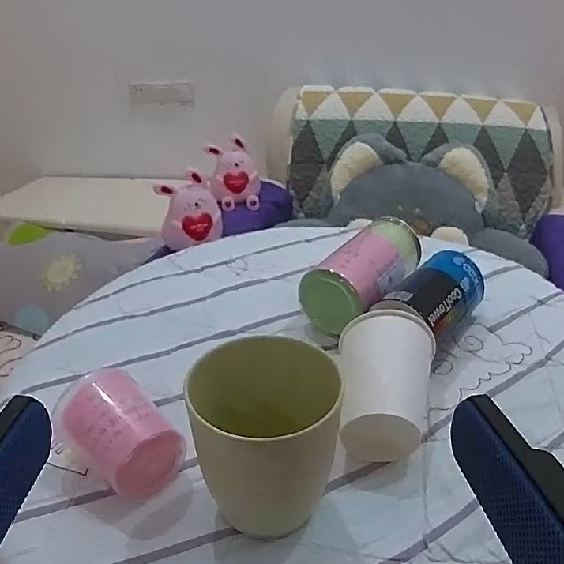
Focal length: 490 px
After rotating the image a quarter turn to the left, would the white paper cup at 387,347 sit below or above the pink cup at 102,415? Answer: above
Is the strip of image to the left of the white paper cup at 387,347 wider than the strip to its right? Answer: yes
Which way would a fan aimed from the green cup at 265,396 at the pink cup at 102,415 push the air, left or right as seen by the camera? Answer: left
